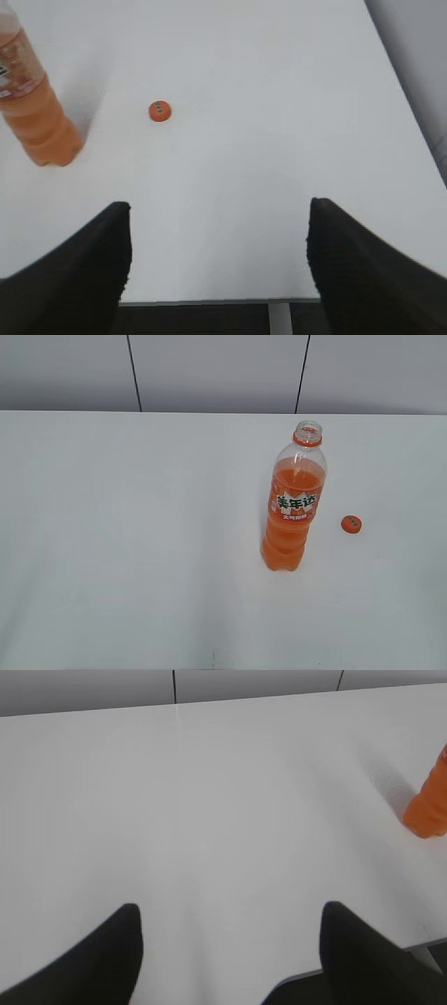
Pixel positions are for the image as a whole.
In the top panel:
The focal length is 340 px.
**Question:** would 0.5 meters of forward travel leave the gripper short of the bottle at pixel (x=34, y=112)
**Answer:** no

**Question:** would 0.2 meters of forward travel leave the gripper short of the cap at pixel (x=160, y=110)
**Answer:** yes

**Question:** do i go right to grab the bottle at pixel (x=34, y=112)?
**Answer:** no

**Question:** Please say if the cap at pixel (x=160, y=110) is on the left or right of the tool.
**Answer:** left

